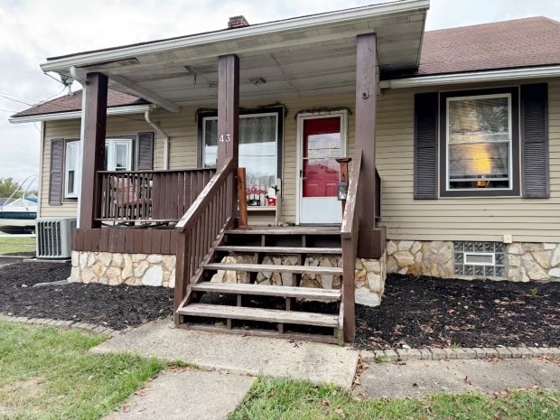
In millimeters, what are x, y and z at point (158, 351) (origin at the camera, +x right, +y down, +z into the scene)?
(-895, 1045, 2686)

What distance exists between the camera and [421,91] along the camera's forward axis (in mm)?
5495

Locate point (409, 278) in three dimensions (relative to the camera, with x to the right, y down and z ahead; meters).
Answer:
(1.83, 0.97, 5.16)

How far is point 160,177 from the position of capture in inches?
188

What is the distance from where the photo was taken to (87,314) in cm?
361

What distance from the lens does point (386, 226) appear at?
5.56 metres

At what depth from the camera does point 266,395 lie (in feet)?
6.79

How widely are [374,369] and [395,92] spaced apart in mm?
4478

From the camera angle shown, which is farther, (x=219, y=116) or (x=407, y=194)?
(x=407, y=194)

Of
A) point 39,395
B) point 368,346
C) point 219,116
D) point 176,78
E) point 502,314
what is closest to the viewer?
point 39,395

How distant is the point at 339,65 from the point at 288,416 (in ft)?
14.5

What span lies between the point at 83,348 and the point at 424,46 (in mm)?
6967

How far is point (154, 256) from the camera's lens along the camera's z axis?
4748 millimetres

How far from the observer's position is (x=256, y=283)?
171 inches

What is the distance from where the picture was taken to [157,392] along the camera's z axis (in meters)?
2.13

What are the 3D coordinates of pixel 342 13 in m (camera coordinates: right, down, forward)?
(0.65, -2.04, 3.77)

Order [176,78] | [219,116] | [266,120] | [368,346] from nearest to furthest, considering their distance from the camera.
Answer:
[368,346]
[219,116]
[176,78]
[266,120]

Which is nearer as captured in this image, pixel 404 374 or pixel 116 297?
pixel 404 374

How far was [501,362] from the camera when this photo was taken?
2564 mm

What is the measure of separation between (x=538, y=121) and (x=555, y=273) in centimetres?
208

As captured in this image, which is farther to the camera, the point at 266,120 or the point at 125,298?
the point at 266,120

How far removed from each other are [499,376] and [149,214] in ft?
13.5

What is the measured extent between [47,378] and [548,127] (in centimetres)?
620
